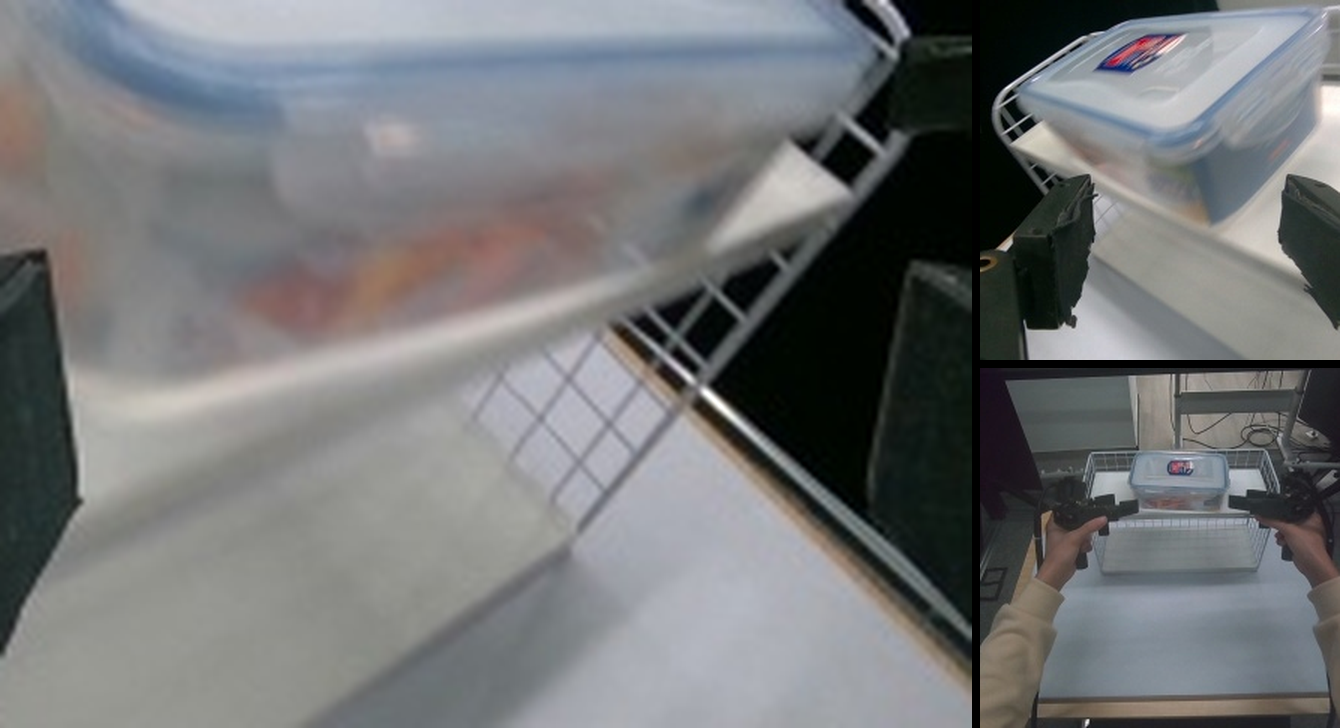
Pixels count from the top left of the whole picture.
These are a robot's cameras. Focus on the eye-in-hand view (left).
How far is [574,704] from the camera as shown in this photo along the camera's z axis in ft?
1.450

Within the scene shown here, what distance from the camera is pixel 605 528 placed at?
0.522 m

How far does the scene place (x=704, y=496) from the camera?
22.60 inches

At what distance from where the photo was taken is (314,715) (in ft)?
1.212

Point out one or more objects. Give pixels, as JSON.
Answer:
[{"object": "container", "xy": [340, 17]}]

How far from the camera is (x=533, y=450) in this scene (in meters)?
0.524

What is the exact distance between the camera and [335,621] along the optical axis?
1.306 feet

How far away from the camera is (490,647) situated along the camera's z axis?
0.442m

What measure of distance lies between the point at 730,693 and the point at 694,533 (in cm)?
8.7

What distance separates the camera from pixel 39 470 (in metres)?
0.100

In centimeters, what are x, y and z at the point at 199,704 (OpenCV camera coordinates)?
(-9.1, 10.8, 35.2)

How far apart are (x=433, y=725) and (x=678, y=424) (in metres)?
0.254

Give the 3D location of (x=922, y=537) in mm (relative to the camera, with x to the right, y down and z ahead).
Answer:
(40, 16, 108)

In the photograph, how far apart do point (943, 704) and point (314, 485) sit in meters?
0.324
